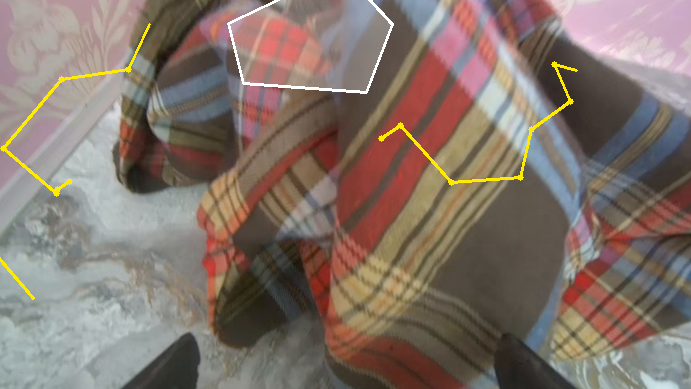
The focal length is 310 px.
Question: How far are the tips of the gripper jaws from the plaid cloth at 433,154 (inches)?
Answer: 2.5 inches.

